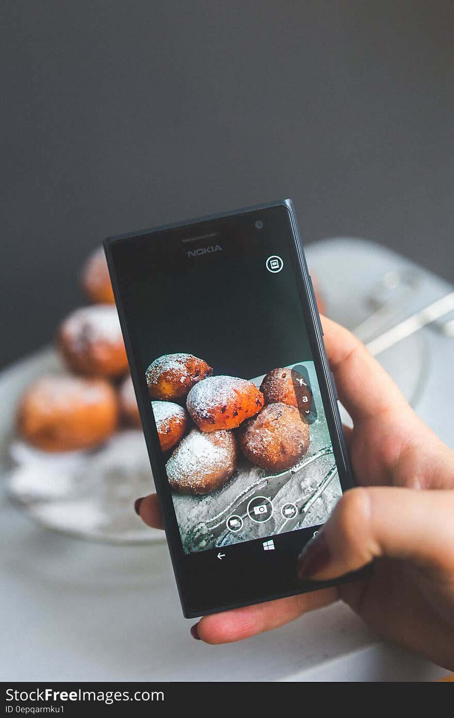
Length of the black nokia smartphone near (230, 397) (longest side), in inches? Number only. 5.8
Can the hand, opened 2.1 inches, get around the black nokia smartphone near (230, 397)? no
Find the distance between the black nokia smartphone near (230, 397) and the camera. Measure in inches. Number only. 15.3
